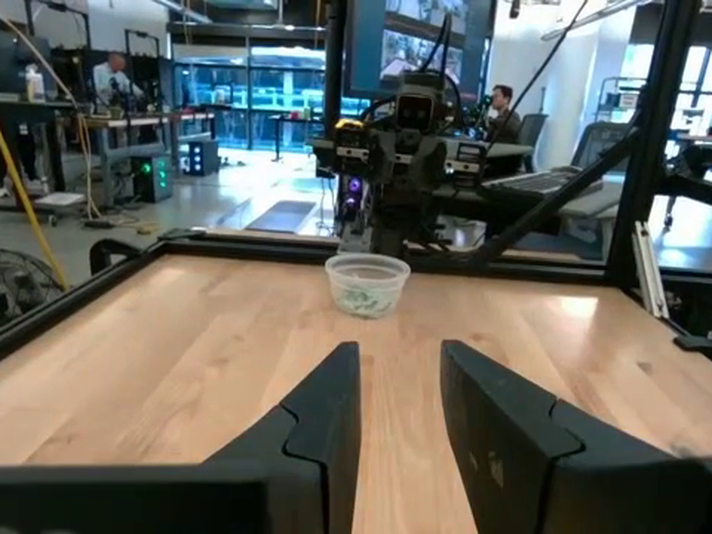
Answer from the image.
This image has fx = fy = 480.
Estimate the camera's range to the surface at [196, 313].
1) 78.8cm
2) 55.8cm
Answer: 2
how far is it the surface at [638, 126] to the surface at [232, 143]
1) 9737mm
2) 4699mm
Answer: 2
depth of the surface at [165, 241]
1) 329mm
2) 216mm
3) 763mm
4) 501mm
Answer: 3
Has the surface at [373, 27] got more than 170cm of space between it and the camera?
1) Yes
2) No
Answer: 2
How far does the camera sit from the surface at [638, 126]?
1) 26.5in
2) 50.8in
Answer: 1
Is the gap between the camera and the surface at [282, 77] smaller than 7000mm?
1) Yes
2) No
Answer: 1
